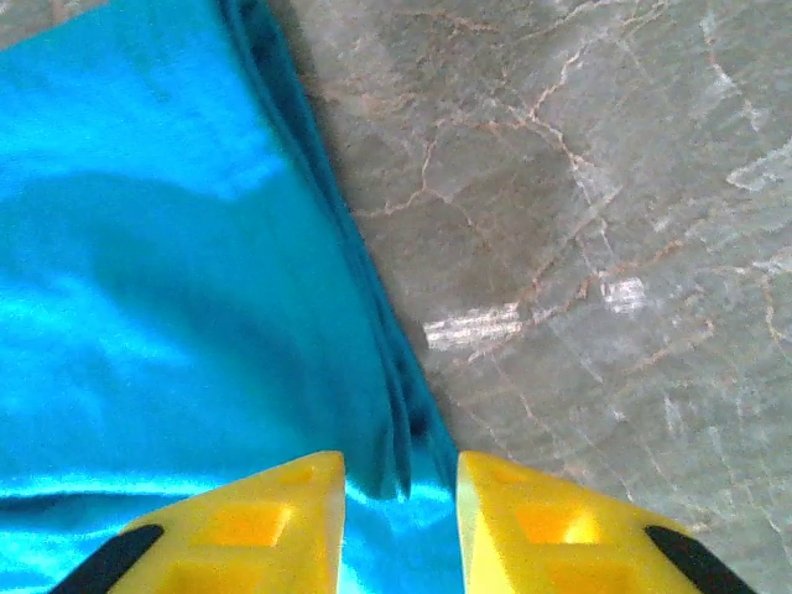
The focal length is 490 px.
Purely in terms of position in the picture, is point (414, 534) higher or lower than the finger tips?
Lower
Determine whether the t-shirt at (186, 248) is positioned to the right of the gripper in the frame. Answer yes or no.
No
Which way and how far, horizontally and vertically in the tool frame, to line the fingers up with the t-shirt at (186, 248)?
Left by 5.1 centimeters; up by 3.3 centimeters
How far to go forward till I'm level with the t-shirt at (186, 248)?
3.8 centimeters
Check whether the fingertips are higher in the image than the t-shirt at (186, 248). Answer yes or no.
No
